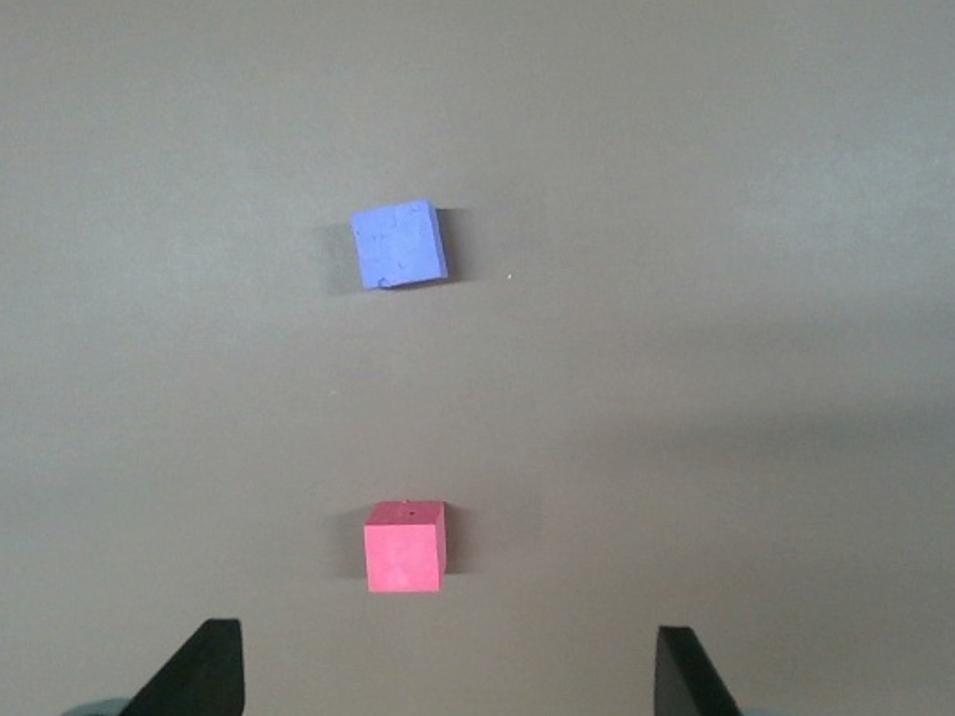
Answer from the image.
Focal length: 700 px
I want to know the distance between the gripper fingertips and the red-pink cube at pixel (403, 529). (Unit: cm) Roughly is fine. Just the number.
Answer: 41
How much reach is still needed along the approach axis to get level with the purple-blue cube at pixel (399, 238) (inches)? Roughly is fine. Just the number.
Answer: 15
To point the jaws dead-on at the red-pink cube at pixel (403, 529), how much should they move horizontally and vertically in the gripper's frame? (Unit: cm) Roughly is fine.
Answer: left by 6, then down by 8
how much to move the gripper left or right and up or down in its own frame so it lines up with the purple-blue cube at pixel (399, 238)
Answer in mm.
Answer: left by 63, then up by 153
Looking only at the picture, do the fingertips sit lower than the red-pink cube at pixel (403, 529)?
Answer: yes
